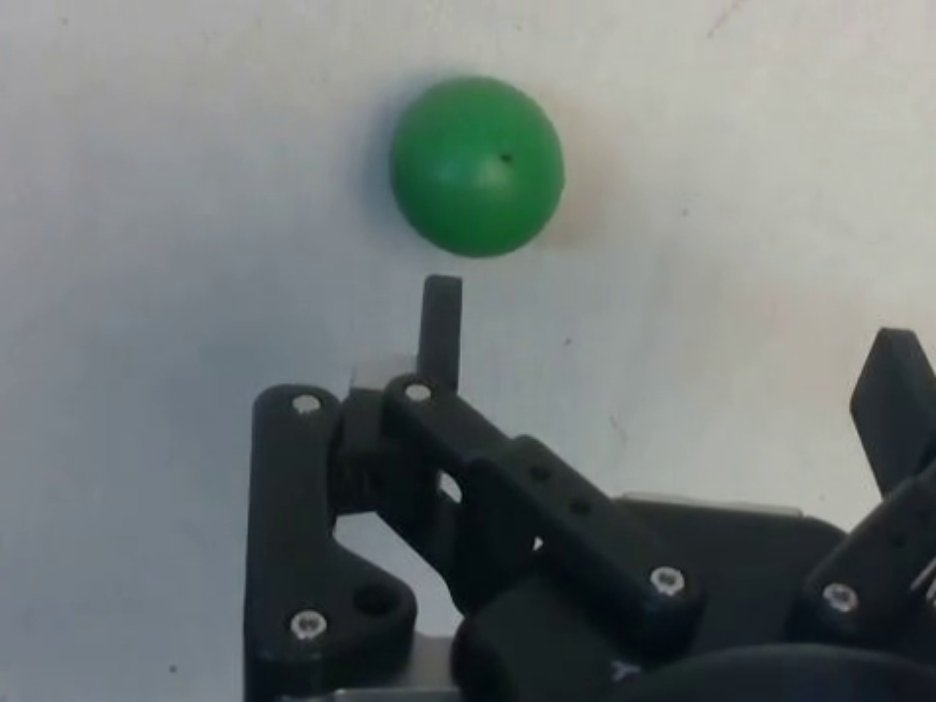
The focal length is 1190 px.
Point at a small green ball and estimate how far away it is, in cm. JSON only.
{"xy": [476, 164], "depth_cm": 28.2}
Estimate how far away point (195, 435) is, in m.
0.383
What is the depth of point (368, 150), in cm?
32.0
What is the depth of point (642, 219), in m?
0.332
